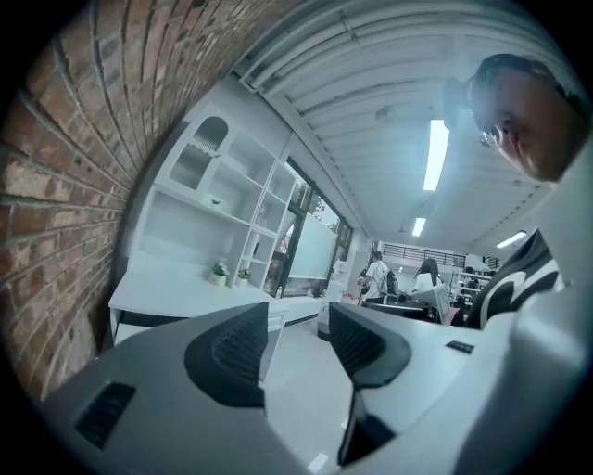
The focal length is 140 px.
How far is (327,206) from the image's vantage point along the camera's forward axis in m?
3.133

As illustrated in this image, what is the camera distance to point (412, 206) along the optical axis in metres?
2.547

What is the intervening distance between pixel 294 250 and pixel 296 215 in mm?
567

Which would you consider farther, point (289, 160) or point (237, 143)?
point (289, 160)

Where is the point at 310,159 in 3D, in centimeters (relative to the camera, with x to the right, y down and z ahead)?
(20.3, -121.4, 202.7)

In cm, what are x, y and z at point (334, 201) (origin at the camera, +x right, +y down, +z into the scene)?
(83.5, -80.5, 313.5)

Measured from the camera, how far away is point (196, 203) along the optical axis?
30.18 inches

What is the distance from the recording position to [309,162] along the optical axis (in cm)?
209.8

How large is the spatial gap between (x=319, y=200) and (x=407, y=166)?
5.674 feet

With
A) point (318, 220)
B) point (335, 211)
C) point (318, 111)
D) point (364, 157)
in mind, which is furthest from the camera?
point (335, 211)

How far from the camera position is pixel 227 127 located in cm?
76.8

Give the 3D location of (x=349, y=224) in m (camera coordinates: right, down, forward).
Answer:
(1.595, -0.356, 4.152)

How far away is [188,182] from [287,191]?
2.867 feet

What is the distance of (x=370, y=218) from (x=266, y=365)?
4.035 m

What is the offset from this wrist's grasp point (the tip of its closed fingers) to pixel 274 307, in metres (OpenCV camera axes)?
(-0.166, 0.433, 0.781)

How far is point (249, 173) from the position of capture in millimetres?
1236

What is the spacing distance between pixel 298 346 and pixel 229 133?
2.319 metres

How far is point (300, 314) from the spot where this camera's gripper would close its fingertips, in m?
2.575

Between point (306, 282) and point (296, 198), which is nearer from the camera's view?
point (296, 198)

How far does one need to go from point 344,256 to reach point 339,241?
23.90 inches

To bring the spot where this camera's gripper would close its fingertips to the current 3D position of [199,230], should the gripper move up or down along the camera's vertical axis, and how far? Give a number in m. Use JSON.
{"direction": "up", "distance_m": 0.103}

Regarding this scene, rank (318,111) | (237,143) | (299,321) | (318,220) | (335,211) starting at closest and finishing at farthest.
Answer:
(237,143) → (318,111) → (299,321) → (318,220) → (335,211)

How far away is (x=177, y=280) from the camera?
71.2 cm

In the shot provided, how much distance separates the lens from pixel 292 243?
89.07 inches

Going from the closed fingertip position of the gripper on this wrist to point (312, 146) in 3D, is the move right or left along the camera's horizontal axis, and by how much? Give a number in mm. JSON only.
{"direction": "right", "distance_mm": 207}

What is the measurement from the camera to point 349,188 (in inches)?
112.46

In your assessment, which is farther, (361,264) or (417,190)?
(361,264)
